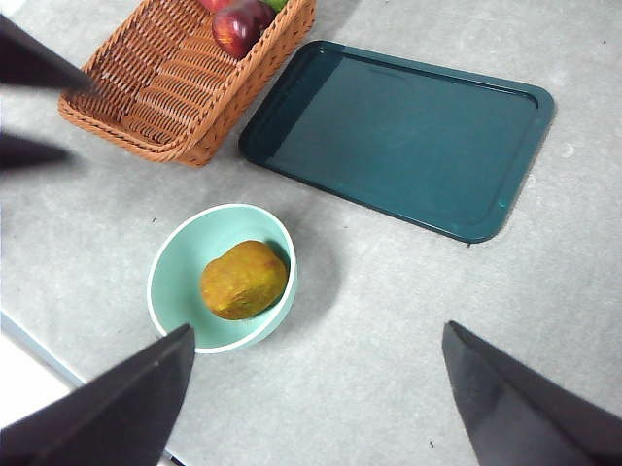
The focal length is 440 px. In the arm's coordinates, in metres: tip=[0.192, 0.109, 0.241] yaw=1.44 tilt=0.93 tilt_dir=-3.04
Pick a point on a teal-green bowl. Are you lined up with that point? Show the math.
Teal-green bowl: at (217, 228)
Spot straight below the gripper: (407, 426)
Offset right in the picture: about -0.142 m
Offset up in the picture: about 0.155 m
Picture right, in the arm's axes = (cos(yaw), sin(yaw)) = (cos(1.44), sin(1.44)) = (0.130, 0.991)
Picture up, in the arm's axes = (-sin(yaw), cos(yaw)) = (-0.991, 0.130)
Move = offset right * picture right + offset up * picture up = -0.142 * (0.130, 0.991) + 0.155 * (-0.991, 0.130) = (-0.172, -0.121) m
New position = tip + move = (0.192, 0.109) + (-0.172, -0.121) = (0.020, -0.012) m
Length of the move = sqrt((-0.172)^2 + (-0.121)^2) = 0.210 m
Lined up (within 0.02 m)? 0.210 >= 0.02, so no
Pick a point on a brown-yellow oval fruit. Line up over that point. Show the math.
Brown-yellow oval fruit: at (243, 282)
Spot straight below the gripper: (407, 426)
Offset right in the picture: about -0.110 m
Offset up in the picture: about 0.100 m
Picture right, in the arm's axes = (cos(yaw), sin(yaw)) = (cos(1.44), sin(1.44)) = (0.130, 0.991)
Picture up, in the arm's axes = (-sin(yaw), cos(yaw)) = (-0.991, 0.130)
Move = offset right * picture right + offset up * picture up = -0.110 * (0.130, 0.991) + 0.100 * (-0.991, 0.130) = (-0.113, -0.096) m
New position = tip + move = (0.192, 0.109) + (-0.113, -0.096) = (0.079, 0.013) m
Length of the move = sqrt((-0.113)^2 + (-0.096)^2) = 0.148 m
Lined up already (within 0.02 m)? 0.148 >= 0.02, so no
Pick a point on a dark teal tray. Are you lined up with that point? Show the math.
Dark teal tray: at (429, 145)
Spot straight below the gripper: (407, 426)
Offset right in the picture: about 0.043 m
Offset up in the picture: about 0.234 m
Picture right, in the arm's axes = (cos(yaw), sin(yaw)) = (cos(1.44), sin(1.44)) = (0.130, 0.991)
Picture up, in the arm's axes = (-sin(yaw), cos(yaw)) = (-0.991, 0.130)
Move = offset right * picture right + offset up * picture up = 0.043 * (0.130, 0.991) + 0.234 * (-0.991, 0.130) = (-0.226, 0.073) m
New position = tip + move = (0.192, 0.109) + (-0.226, 0.073) = (-0.034, 0.182) m
Length of the move = sqrt((-0.226)^2 + 0.073^2) = 0.237 m
Lined up (within 0.02 m)? 0.237 >= 0.02, so no
